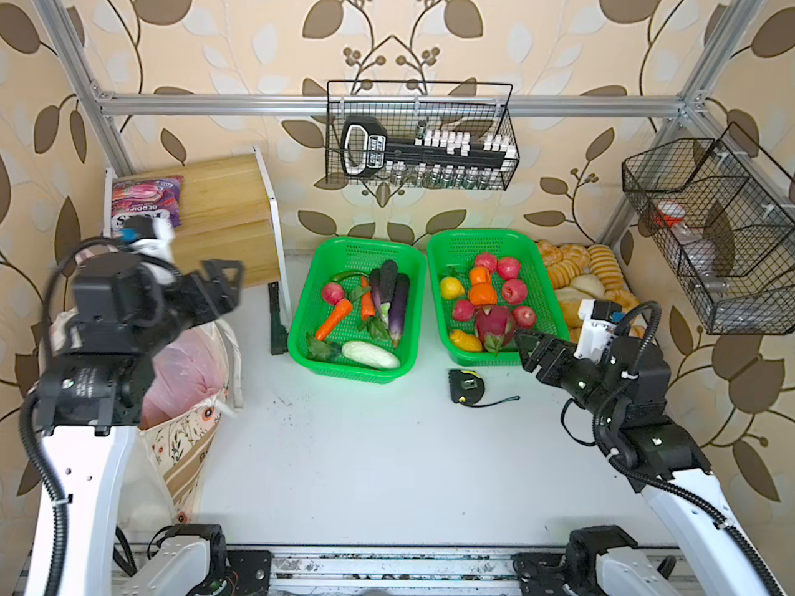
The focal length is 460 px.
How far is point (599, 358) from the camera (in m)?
0.686
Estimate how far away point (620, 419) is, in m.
0.560
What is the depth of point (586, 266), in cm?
115.7
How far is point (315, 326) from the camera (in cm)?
104.6
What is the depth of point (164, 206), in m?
0.814
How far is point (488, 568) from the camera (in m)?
0.762
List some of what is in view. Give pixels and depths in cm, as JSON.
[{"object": "orange carrot", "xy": [343, 308], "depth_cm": 106.5}, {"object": "yellow lemon", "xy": [451, 288], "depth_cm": 109.0}, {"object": "green vegetable basket", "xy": [323, 259], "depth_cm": 112.9}, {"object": "black wire side basket", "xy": [699, 199], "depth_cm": 87.0}, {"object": "red apple", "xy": [515, 292], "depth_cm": 107.1}, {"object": "black yellow tape measure", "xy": [465, 386], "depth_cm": 94.8}]
